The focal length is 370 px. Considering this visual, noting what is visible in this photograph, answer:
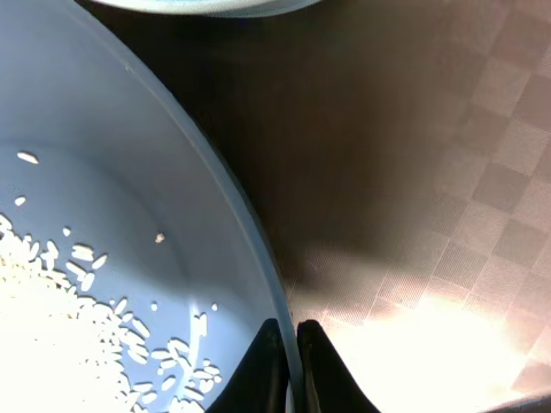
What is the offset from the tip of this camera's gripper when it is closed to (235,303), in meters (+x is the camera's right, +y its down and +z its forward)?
(-0.014, -0.004, 0.019)

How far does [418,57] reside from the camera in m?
0.100

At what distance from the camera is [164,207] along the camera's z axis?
114mm

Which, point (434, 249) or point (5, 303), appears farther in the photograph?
point (5, 303)

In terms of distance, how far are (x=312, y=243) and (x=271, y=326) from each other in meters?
0.036

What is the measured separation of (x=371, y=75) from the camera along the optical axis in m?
0.103

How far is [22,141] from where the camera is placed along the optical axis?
0.119 metres

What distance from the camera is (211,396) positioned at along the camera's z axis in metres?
0.123

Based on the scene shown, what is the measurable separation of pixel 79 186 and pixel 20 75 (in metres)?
0.036

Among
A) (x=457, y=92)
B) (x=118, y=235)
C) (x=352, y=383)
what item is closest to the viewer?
(x=352, y=383)

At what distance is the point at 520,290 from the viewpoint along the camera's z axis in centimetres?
10.8

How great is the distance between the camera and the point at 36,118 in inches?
4.51

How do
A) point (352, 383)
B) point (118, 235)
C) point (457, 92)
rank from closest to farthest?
point (352, 383) < point (457, 92) < point (118, 235)

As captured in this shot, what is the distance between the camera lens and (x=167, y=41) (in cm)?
11.1

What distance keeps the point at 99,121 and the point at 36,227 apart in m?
0.047

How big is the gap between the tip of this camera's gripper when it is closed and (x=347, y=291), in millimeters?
31

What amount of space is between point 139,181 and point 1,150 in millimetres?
48

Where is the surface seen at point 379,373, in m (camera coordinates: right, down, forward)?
(0.034, 0.055, 0.120)

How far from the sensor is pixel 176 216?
11.3 cm

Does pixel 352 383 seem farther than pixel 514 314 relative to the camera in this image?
No

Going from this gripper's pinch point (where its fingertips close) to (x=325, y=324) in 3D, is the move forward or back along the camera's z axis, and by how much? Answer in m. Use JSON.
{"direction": "forward", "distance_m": 0.025}

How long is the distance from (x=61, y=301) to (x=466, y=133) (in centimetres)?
14.0

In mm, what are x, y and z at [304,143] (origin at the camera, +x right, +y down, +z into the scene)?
(9, -18, 110)

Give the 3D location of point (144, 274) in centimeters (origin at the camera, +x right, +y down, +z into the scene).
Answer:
(-4.3, 2.2, 12.3)

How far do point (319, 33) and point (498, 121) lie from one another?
0.055 metres

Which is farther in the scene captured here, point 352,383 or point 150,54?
point 150,54

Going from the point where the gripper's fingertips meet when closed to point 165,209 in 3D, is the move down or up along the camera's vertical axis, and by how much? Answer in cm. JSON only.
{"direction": "up", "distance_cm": 3.3}
